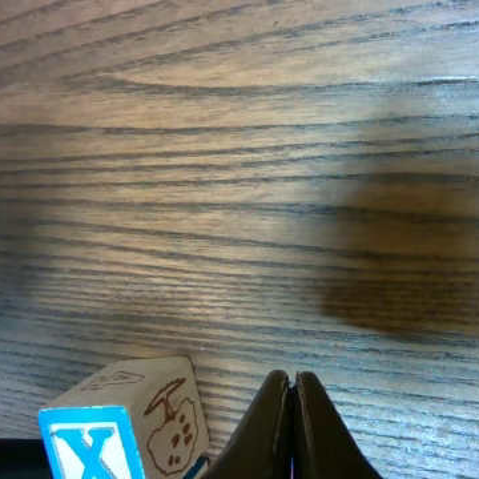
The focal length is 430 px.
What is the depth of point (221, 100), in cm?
11.7
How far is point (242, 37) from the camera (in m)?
0.113
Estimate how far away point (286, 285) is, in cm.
12.0
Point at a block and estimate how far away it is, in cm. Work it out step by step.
Pixel: (124, 430)
Edges: (39, 417), (204, 417)
Size in the image = 204 - 39 = 165 px
Real size: about 4.4 cm
Depth = focal length * real size / size in the image = 430 * 4.4 / 165 = 11.5 cm
